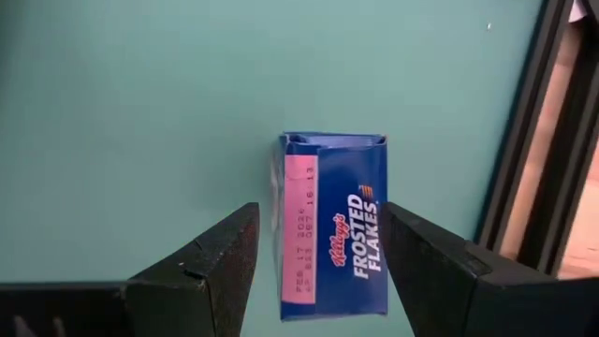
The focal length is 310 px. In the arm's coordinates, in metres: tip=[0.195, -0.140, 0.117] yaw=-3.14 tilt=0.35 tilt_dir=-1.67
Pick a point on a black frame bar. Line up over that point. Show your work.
Black frame bar: at (524, 140)
Spot straight below the gripper: (325, 215)
Gap right in the image: about 0.172 m
Gap up in the image: about 0.037 m
Image right, in the arm's axes = (cos(yaw), sin(yaw)) = (cos(-3.14), sin(-3.14)) = (-1.000, -0.002)
Image up, in the arm's axes = (-sin(yaw), cos(yaw)) = (0.002, -1.000)
Move = gap right * image right + gap up * image up = 0.172 * (-1.000, -0.002) + 0.037 * (0.002, -1.000) = (-0.172, -0.037) m
New position = tip + move = (0.195, -0.140) + (-0.172, -0.037) = (0.023, -0.177) m
Length of the move = sqrt((-0.172)^2 + (-0.037)^2) = 0.176 m
Lined up before moving (within 0.02 m)? 0.176 >= 0.02, so no
